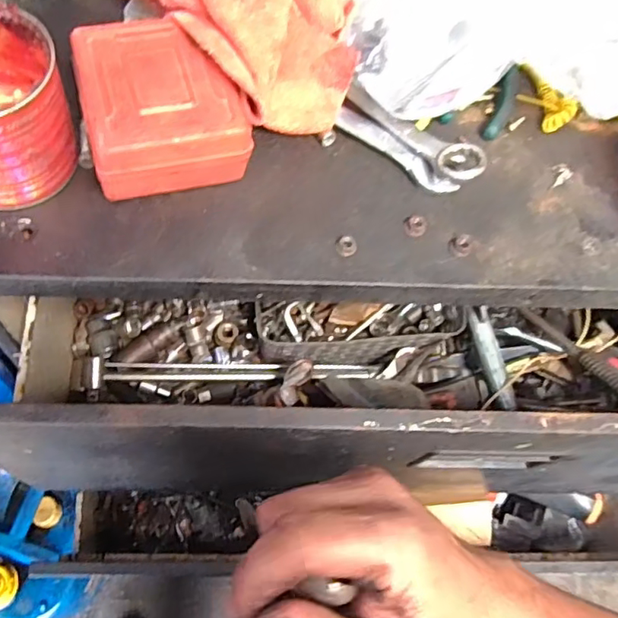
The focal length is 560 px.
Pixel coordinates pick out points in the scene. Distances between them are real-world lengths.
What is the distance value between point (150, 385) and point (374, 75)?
42.1cm

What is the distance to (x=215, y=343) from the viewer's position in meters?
0.706

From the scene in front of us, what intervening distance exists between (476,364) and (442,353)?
46mm

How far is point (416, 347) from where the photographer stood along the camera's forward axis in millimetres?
704

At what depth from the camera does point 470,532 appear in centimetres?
80.2

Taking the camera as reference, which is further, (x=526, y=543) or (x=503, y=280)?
(x=526, y=543)

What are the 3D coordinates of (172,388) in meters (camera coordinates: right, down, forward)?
(-0.172, 0.098, 0.664)

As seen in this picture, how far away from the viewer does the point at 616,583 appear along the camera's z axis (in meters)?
1.500

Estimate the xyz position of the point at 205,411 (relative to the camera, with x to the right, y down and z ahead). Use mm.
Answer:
(-76, 73, 386)

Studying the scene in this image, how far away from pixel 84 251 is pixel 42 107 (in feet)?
0.327

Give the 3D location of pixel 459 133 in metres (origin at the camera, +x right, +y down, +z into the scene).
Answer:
(0.122, -0.148, 0.505)

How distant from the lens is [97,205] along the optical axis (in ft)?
1.328

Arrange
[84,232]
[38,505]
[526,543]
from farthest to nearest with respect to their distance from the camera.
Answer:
[38,505]
[526,543]
[84,232]

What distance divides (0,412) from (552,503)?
807 millimetres

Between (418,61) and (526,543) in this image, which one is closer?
(418,61)

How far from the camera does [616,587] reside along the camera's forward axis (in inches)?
58.93

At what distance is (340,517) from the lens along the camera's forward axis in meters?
0.210

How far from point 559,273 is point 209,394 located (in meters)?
0.404

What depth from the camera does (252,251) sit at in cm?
41.1

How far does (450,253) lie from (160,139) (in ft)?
0.758

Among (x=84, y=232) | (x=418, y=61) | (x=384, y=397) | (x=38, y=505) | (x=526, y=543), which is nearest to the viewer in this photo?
(x=84, y=232)

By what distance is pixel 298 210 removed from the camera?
43.6cm

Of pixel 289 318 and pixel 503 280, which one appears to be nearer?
pixel 503 280
